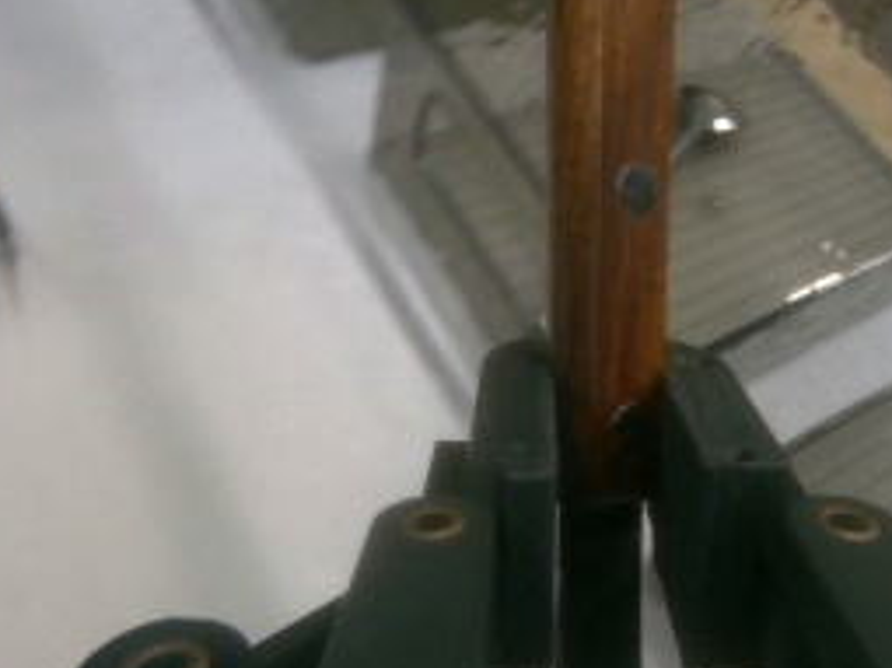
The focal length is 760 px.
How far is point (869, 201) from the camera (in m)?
0.367
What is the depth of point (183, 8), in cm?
30.4
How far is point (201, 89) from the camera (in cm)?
28.6
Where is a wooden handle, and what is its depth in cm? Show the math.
Location: (610, 40)
Endpoints: (550, 215), (666, 215)
Apparent size = 666 - 550 = 116 px
Actual size ~ 1.2 cm
Distance = focal length * actual size / apparent size = 760 * 1.2 / 116 = 7.9 cm
